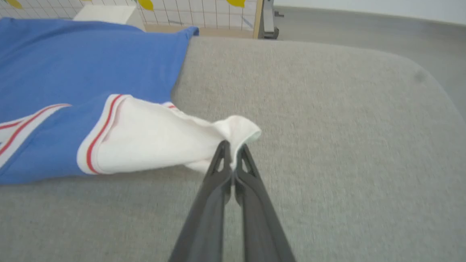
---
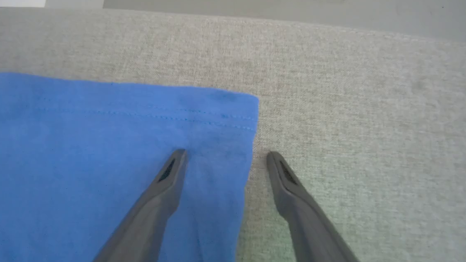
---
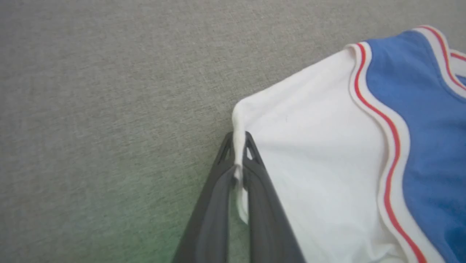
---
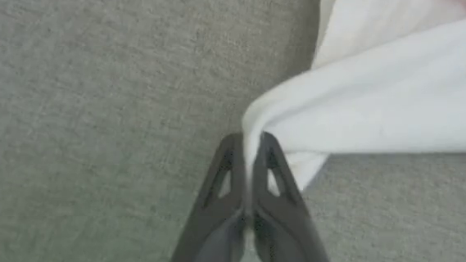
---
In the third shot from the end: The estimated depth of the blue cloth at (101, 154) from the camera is 10.7 cm.
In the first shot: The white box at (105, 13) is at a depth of 70.7 cm.
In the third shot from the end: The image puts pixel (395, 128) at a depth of 12.8 cm.
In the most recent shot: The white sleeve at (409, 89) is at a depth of 12.8 cm.
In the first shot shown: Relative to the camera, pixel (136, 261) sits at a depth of 15.5 cm.
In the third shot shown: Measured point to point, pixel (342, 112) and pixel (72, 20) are 20.5 cm apart.
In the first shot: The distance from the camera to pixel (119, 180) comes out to 18.4 cm.
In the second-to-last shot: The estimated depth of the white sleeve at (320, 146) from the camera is 11.3 cm.
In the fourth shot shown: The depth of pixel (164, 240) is 12.2 cm.
